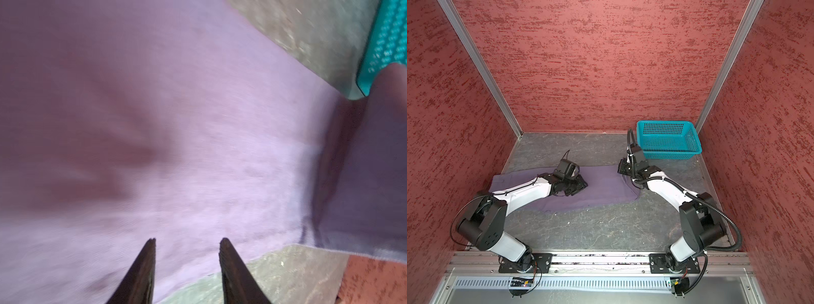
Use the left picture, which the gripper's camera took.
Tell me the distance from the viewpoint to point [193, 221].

about 6.1 inches

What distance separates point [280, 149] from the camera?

about 8.4 inches

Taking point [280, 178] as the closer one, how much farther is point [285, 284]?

about 3.8 inches

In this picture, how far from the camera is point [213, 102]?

about 5.7 inches

